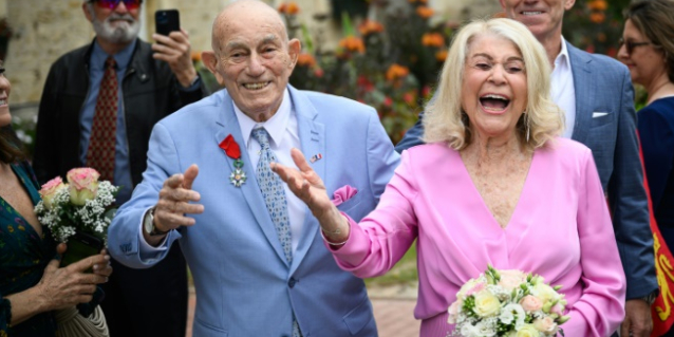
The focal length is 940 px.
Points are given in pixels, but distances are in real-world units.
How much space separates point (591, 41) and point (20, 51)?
8202mm

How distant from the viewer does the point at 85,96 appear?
497 cm

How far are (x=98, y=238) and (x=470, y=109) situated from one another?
1.53 metres

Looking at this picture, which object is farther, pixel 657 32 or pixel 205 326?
pixel 657 32

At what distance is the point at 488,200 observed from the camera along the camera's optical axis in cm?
308

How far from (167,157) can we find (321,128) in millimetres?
561

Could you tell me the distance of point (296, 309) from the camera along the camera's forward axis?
10.7 feet

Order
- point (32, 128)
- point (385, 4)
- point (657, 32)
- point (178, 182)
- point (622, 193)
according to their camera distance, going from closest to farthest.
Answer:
point (178, 182) < point (622, 193) < point (657, 32) < point (32, 128) < point (385, 4)

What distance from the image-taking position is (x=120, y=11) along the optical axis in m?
5.08

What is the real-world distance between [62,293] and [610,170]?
2.13 m

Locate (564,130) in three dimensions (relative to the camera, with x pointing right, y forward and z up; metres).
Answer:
(0.80, 3.26, 0.13)

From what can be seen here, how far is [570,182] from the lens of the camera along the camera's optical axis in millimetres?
3056

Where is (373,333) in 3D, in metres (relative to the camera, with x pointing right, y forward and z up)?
(0.14, 3.47, -0.61)

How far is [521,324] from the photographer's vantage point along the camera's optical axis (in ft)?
8.78

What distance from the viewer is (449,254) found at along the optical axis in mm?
3009

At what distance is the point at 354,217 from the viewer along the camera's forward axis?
335 cm

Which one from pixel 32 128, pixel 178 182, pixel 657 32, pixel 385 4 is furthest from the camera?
pixel 385 4

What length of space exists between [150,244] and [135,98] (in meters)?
2.00

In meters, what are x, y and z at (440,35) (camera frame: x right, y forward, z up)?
(1.52, 13.81, 1.97)

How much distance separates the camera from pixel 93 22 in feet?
16.9

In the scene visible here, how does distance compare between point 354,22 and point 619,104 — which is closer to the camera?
point 619,104

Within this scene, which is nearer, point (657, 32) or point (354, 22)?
point (657, 32)

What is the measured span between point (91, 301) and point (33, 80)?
7.43 meters
